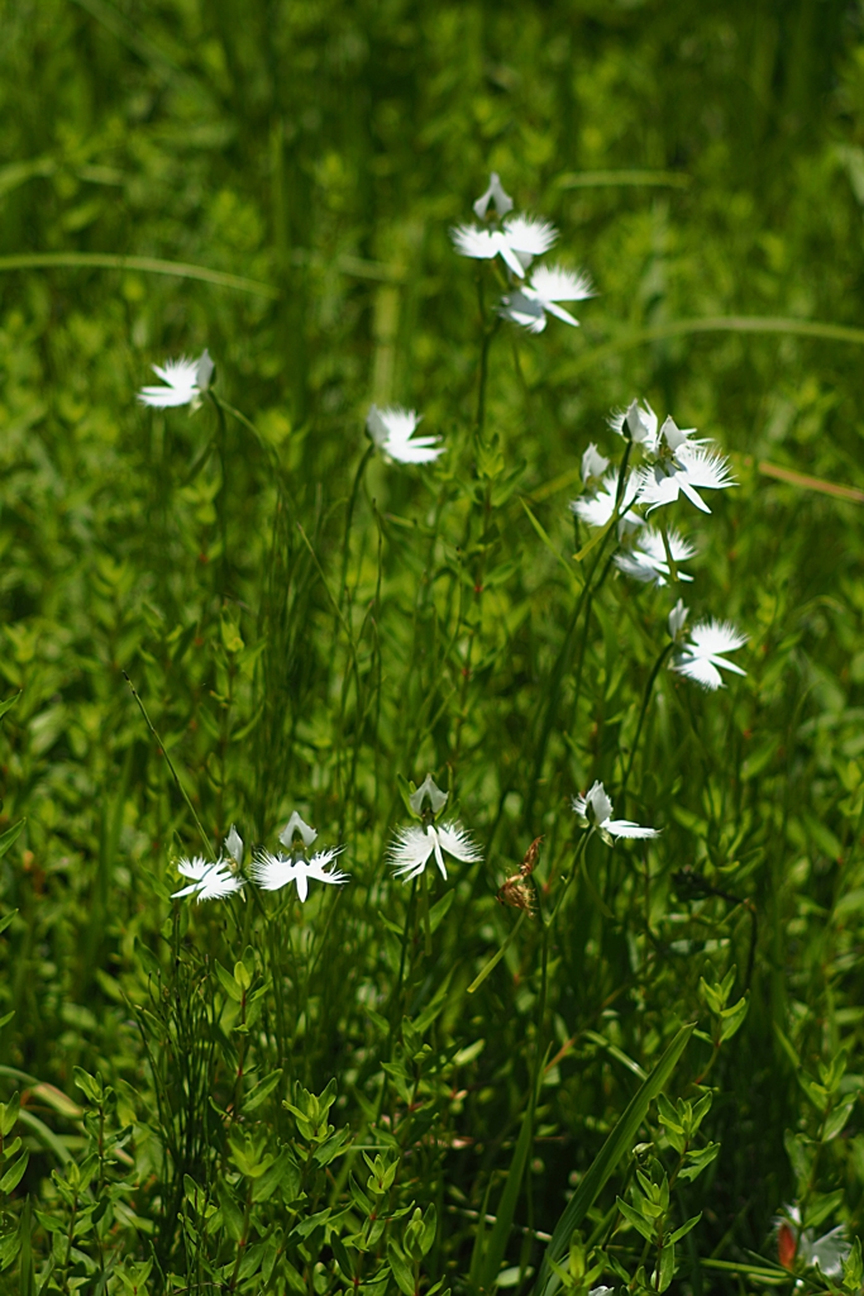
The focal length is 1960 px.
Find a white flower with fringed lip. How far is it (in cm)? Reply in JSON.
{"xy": [429, 835], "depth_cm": 60.7}
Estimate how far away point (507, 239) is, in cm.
70.2
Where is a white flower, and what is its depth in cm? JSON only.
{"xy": [506, 241], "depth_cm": 70.0}
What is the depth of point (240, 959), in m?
0.609
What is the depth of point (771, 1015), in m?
0.709
